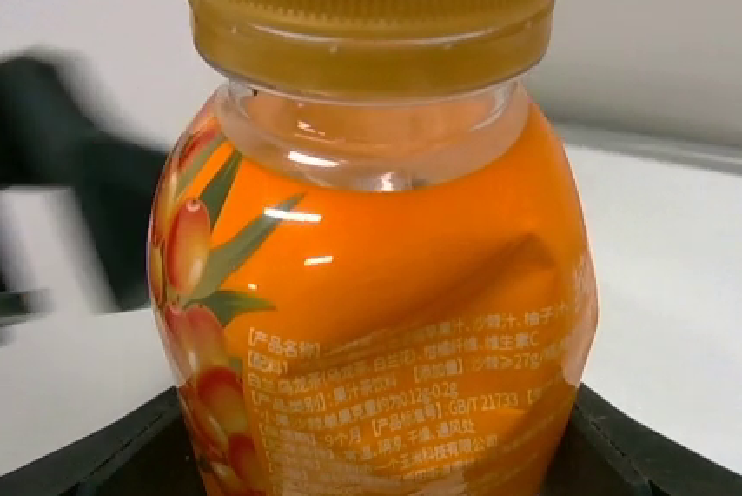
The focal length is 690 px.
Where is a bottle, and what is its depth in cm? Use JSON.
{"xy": [372, 274], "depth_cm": 7.2}
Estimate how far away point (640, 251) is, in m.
0.627
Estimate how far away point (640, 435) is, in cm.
9.8
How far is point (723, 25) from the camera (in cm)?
59.0
